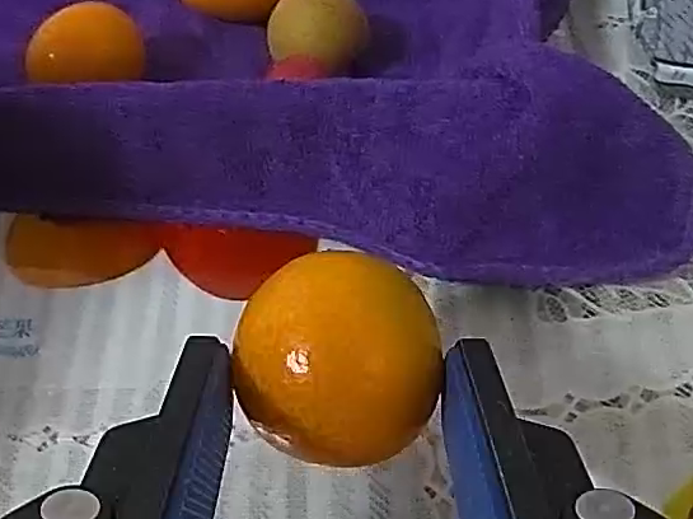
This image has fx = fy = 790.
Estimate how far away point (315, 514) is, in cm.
13.9
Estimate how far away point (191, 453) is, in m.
0.089
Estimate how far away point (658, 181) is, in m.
0.159
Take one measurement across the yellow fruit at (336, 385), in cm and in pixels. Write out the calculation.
Actual size ≈ 3.3 cm
Edge pixels: (336, 252), (336, 464)
Size in pixels = 464 - 252 = 212 px
